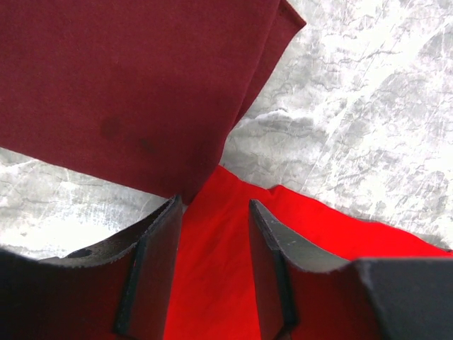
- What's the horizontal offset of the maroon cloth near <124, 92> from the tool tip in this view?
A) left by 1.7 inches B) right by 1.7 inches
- A) left by 1.7 inches
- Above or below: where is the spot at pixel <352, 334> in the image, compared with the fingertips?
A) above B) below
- B) below
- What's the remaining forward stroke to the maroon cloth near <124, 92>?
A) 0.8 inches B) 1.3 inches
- B) 1.3 inches
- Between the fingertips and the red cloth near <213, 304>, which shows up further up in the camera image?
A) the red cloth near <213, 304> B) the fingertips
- B) the fingertips
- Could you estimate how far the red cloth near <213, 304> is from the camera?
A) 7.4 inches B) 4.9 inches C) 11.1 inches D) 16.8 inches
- A) 7.4 inches
